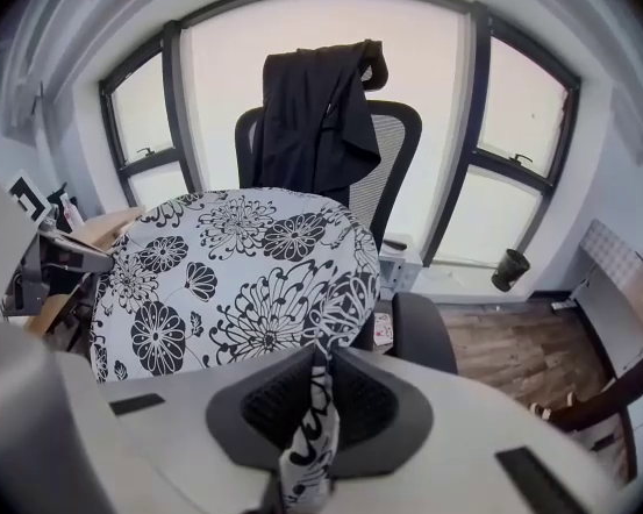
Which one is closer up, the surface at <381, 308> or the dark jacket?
The dark jacket

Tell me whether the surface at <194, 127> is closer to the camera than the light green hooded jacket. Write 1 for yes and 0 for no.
I can't see the light green hooded jacket here.

